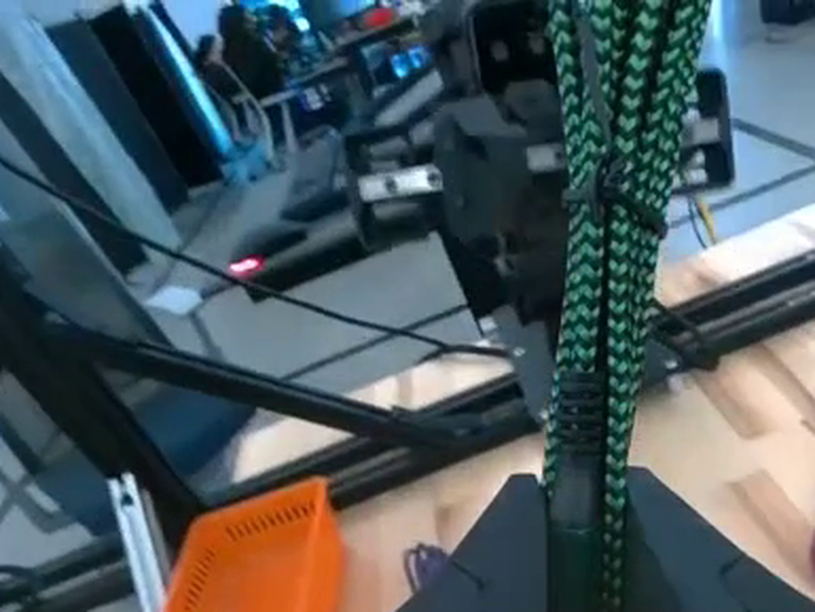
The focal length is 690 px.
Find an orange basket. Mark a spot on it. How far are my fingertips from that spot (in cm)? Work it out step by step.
Where the fingertips would meet: at (571, 501), depth ≈ 10.9 cm
Orange basket: at (252, 591), depth ≈ 50.4 cm
Forward = object depth − fingertip depth = 50.4 − 10.9 = 39.5 cm
Right of the fingertips ≈ -19.6 cm
Down from the fingertips ≈ 13.4 cm
Distance = √(forward² + right² + down²) = √(39.5² + (-19.6)² + 13.4²) = 46.1 cm
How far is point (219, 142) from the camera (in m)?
5.105
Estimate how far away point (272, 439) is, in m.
0.702
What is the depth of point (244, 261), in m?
1.013
